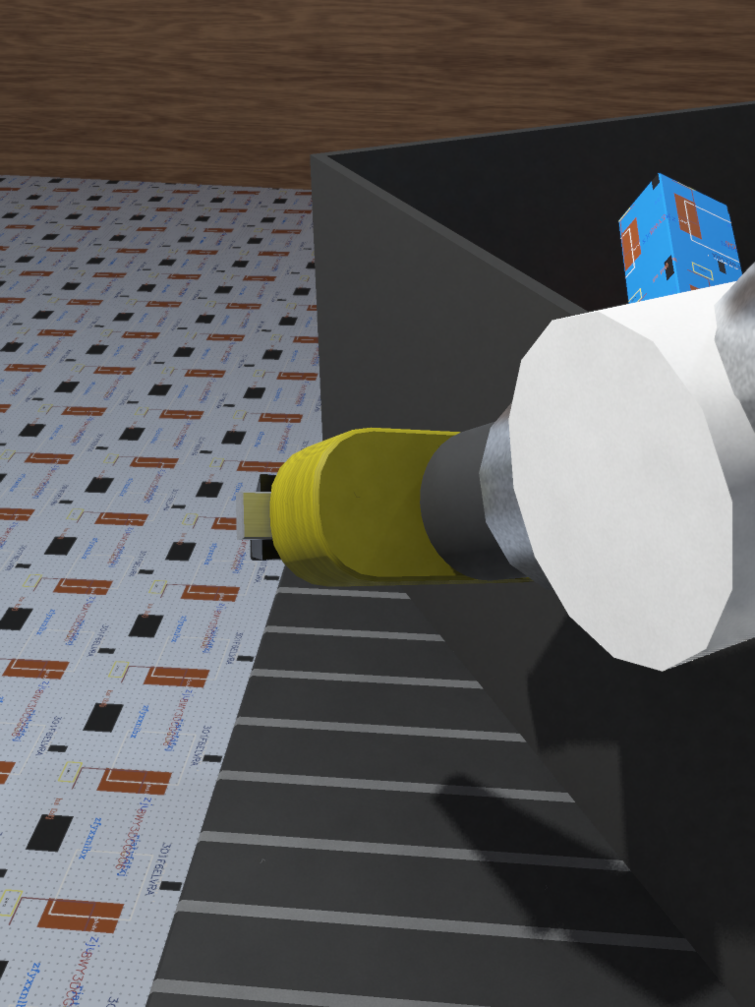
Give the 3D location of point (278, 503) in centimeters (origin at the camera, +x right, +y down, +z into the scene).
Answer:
(-3.1, 0.0, 35.5)

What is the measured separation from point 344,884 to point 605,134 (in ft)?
1.561

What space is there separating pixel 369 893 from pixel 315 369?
6.753 feet

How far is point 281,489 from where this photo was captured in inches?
13.95

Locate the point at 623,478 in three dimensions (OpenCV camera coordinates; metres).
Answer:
(0.050, -0.005, 0.232)

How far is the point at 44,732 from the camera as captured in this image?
4.867 ft

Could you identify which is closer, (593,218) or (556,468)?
(556,468)

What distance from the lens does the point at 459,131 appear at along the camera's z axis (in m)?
3.508

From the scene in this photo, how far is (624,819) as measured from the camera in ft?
1.545

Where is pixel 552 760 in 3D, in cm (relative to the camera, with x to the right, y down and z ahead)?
(8.1, 11.8, 52.1)

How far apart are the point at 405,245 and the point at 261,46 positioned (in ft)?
10.685

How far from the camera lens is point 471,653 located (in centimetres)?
58.2

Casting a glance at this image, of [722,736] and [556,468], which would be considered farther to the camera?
[722,736]

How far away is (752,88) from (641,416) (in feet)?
11.210

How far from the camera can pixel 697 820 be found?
1.377 feet

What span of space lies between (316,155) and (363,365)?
0.395ft

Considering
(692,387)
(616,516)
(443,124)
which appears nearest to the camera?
(692,387)

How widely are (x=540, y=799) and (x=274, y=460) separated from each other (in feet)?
5.376

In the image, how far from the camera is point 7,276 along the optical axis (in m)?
3.021

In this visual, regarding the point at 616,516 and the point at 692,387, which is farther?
the point at 616,516

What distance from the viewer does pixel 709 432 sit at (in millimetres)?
205

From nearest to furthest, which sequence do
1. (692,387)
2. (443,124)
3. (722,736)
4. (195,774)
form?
(692,387) < (722,736) < (195,774) < (443,124)

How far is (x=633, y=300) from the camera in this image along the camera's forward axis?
0.572 metres
